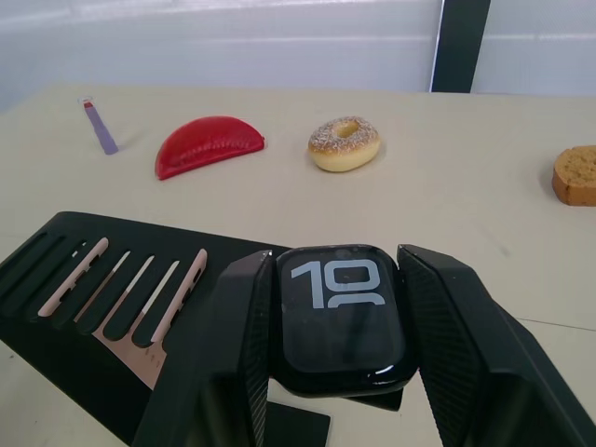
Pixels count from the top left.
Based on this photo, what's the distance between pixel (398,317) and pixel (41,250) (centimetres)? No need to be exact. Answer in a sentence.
That's roughly 12cm.
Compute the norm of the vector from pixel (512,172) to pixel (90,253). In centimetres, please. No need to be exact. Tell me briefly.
Roughly 42cm in a straight line.
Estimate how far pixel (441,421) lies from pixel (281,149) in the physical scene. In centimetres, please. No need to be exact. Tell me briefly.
About 43cm.
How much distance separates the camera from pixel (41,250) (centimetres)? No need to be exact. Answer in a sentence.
It's about 12cm away.
